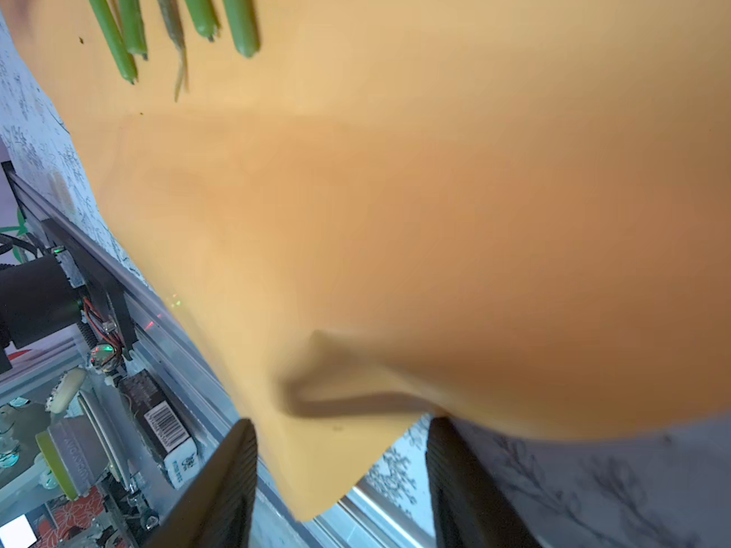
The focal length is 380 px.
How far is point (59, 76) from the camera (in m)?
0.212
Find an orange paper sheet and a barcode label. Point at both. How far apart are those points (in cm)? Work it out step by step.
Orange paper sheet: pixel (530, 143), depth: about 5.5 cm
Barcode label: pixel (161, 418), depth: about 24.3 cm
Gap across the image: about 19.3 cm
Depth gap = 24.3 - 5.5 = 18.8 cm
Straight-line distance = sqrt(gap across the image^2 + depth gap^2) = sqrt(19.3^2 + 18.8^2) = 26.9 cm
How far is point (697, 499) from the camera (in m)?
0.059
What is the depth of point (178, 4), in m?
0.108
